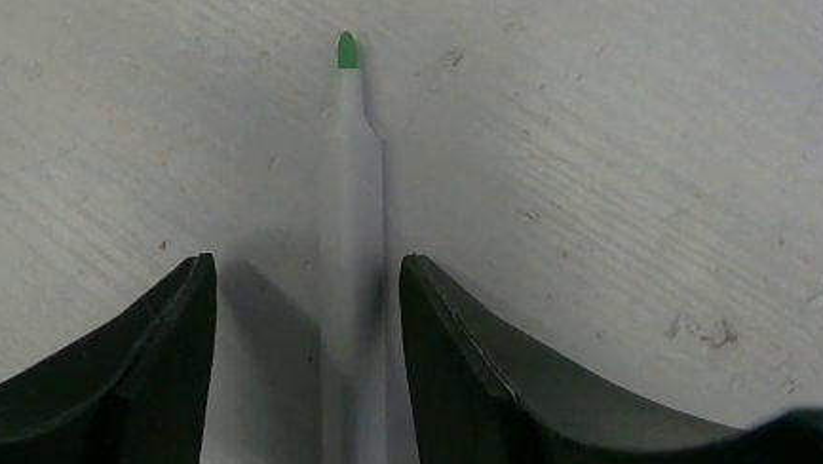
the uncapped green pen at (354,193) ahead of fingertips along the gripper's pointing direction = 0.6 cm.
